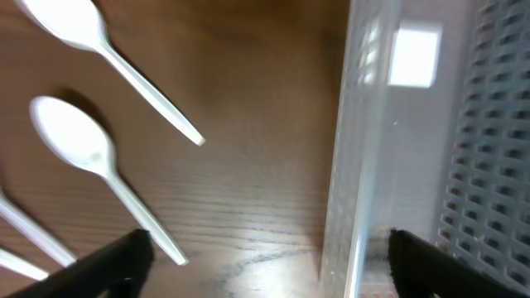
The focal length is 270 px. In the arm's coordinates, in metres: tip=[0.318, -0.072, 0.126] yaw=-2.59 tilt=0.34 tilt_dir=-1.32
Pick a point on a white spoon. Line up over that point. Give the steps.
White spoon: pixel (12, 213)
Spot straight below the gripper: (248, 167)
Offset right in the picture ~ -0.192 m
Offset up in the picture ~ -0.037 m
Picture right, in the arm's axes = (cos(yaw), sin(yaw)) = (cos(-2.59), sin(-2.59)) = (-0.852, -0.524)
Picture up, in the arm's axes = (-sin(yaw), cos(yaw)) = (0.524, -0.852)
Move = offset right * picture right + offset up * picture up = -0.192 * (-0.852, -0.524) + (-0.037) * (0.524, -0.852) = (0.144, 0.132) m
Target = tip + move = (0.318, -0.072) + (0.144, 0.132) = (0.462, 0.060) m
Distance to move = sqrt(0.144**2 + 0.132**2) = 0.195 m
Lined up to begin with (within 0.02 m)? 0.195 >= 0.02, so no
